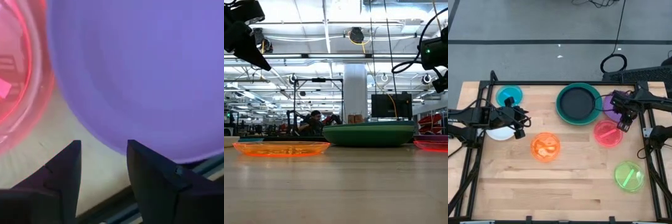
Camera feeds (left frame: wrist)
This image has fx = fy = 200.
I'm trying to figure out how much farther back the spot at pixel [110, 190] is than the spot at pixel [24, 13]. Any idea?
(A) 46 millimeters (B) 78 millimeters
B
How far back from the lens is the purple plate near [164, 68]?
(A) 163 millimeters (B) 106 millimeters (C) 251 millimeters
A
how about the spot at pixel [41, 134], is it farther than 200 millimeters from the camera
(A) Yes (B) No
B
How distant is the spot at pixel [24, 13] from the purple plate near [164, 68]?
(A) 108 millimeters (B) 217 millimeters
A
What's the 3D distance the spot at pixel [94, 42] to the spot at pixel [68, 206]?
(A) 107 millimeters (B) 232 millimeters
A
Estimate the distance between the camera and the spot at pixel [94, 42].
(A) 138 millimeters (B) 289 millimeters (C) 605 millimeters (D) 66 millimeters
A
